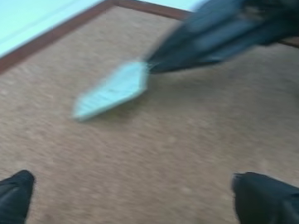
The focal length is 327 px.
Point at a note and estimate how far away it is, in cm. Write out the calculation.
Location: (111, 93)
Opposite edges: (73, 109), (148, 71)
Apparent size = sqrt((148 - 73)^2 + (109 - 71)^2) = 84 px
Real size ≈ 5.3 cm
Distance from the camera = focal length * real size / apparent size = 327 * 5.3 / 84 = 20.6 cm
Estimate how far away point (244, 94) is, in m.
0.211
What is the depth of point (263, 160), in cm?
16.9
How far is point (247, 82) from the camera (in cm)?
22.0
